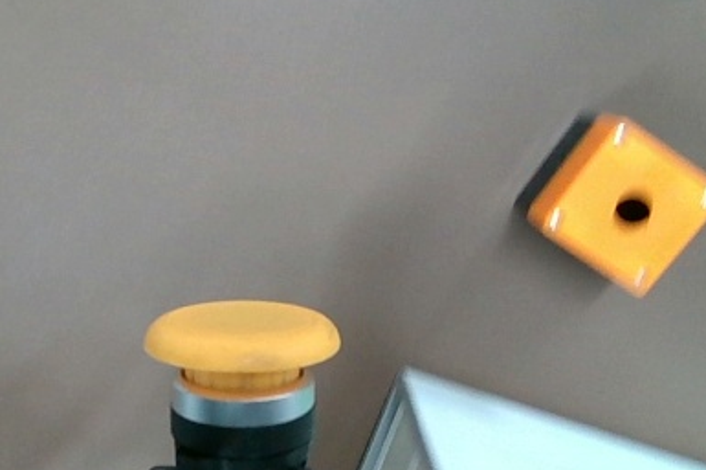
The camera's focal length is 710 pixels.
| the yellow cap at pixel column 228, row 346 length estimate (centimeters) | 4.1 |
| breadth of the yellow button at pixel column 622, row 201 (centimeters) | 8.6 |
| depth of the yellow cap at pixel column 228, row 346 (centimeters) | 14.5 |
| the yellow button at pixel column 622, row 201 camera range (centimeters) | 41.6 |
